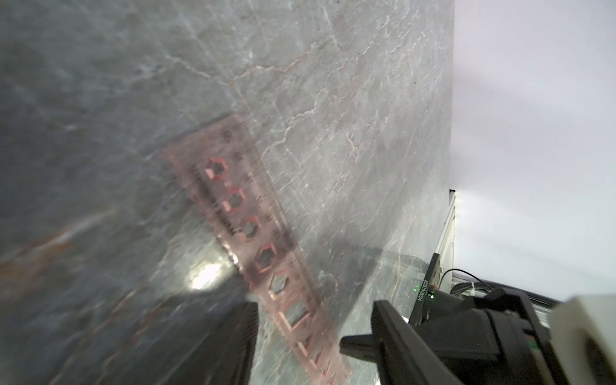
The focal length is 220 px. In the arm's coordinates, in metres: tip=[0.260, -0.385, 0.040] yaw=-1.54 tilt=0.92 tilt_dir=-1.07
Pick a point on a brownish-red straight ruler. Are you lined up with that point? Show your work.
Brownish-red straight ruler: at (215, 158)
Where the gripper would land if lowered straight down: (276, 293)
Error right in the image ≈ -0.030 m
Error up in the image ≈ 0.063 m
Image right, in the arm's axes = (cos(yaw), sin(yaw)) = (cos(-1.54), sin(-1.54)) = (0.031, -1.000)
Image up, in the arm's axes = (-sin(yaw), cos(yaw)) = (1.000, 0.031)
Move = error right × image right + error up × image up = -0.030 × (0.031, -1.000) + 0.063 × (1.000, 0.031) = (0.062, 0.032) m
New position = tip + move = (0.260, -0.385) + (0.062, 0.032) = (0.322, -0.353) m
Length of the move = √(0.062² + 0.032²) = 0.070 m
Lined up (within 0.02 m)? 0.070 ≥ 0.02, so no
